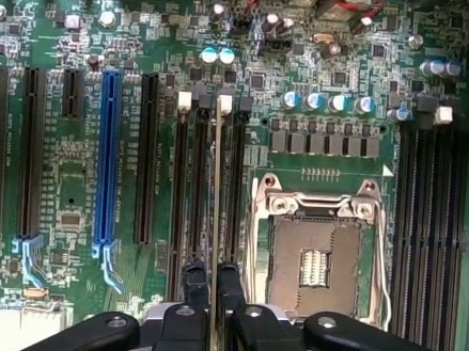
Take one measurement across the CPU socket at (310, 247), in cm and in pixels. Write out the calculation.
Real size ≈ 7.8 cm
Edge pixels: (246, 244), (384, 252)
Size in the image = √((384 - 246)² + (252 - 244)²) = 138 px
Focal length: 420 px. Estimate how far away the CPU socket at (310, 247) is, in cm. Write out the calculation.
Depth = focal length · real size / size in the image = 420 · 7.8 / 138 = 23.7 cm
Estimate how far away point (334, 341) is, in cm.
9.6
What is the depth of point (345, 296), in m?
0.232
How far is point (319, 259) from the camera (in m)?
0.232
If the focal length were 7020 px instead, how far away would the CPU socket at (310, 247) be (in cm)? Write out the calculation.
Depth = focal length · real size / size in the image = 7020 · 7.8 / 138 = 396.8 cm
